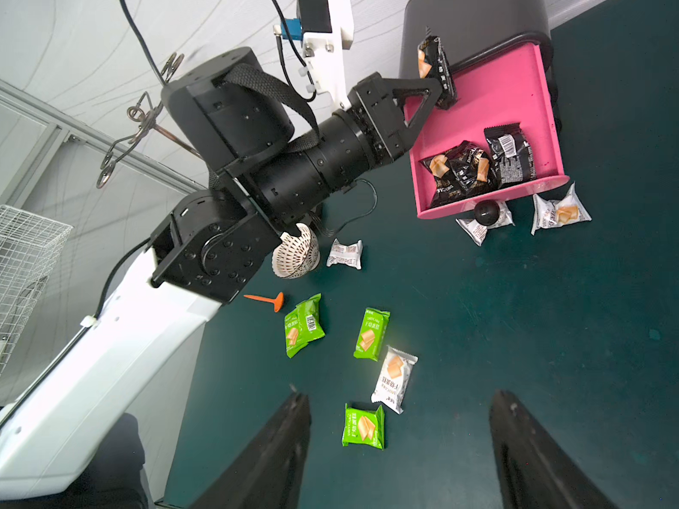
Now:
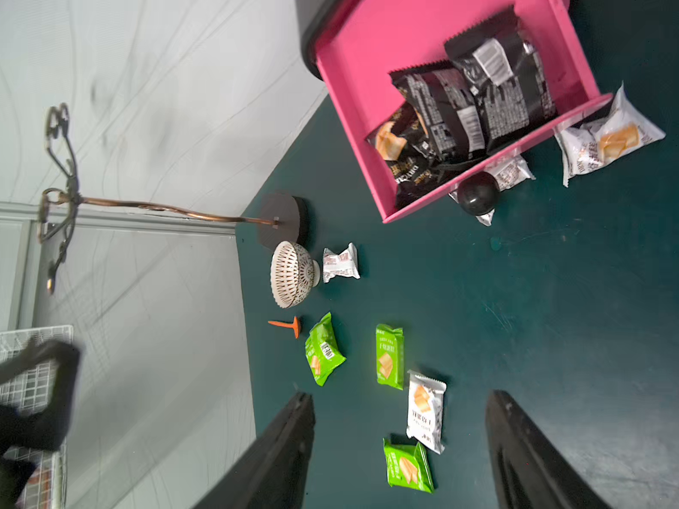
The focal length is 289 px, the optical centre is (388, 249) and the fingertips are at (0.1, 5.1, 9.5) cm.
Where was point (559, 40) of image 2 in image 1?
[546, 144]
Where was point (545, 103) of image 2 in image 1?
[531, 172]
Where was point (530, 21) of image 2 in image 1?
[529, 132]
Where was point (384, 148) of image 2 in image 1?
[435, 168]
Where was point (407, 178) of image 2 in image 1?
[444, 190]
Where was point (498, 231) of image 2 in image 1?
[483, 253]
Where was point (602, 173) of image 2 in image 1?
[554, 231]
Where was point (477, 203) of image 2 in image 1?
[485, 217]
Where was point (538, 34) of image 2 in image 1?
[533, 139]
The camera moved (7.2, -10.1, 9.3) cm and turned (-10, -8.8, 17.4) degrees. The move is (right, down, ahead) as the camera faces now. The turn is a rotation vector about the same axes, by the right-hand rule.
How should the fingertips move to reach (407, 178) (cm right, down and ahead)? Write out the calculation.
Match in image 1: (444, 190)
Lens distortion: small
Corrected for the turn = (444, 190) rotated by (10, 8.8, -17.4) degrees = (465, 109)
Disparity in y = 109 - 178 = -69 px
Pixels from centre = 109 - 249 = -140 px
Depth = (focal length * move down - pixels from centre * move ahead) / disparity = (289 * (-10.1) - (-140) * 9.3) / (-69) = (-2918.9 - (-1302)) / (-69) = -1616.9 / (-69) = 23.4 cm
Right of the camera ≈ 1.5 cm
Down from the camera ≈ -5.4 cm
Offset = (right, down, depth) - fingertips = (1.5, -5.4, 23.4) - (0.1, 5.1, 9.5) = (1.4, -10.5, 13.9) cm
Between the fingers? no
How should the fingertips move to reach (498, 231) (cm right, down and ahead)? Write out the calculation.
Match in image 1: (483, 253)
Lens distortion: small
Corrected for the turn = (483, 253) rotated by (10, 8.8, -17.4) degrees = (526, 163)
Disparity in y = 163 - 231 = -68 px
Pixels from centre = 163 - 249 = -86 px
Depth = (focal length * move down - pixels from centre * move ahead) / disparity = (289 * (-10.1) - (-86) * 9.3) / (-68) = (-2918.9 - (-799.8)) / (-68) = -2119.1 / (-68) = 31.2 cm
Right of the camera = (x - centre x) * depth / focal length = (498 - 388) * 31.2 / 289 = 11.9 cm
Down from the camera = (y - centre y) * depth / focal length = (231 - 249) * 31.2 / 289 = -1.9 cm
Offset = (right, down, depth) - fingertips = (11.9, -1.9, 31.2) - (0.1, 5.1, 9.5) = (11.8, -7.0, 21.7) cm
Between the fingers? no
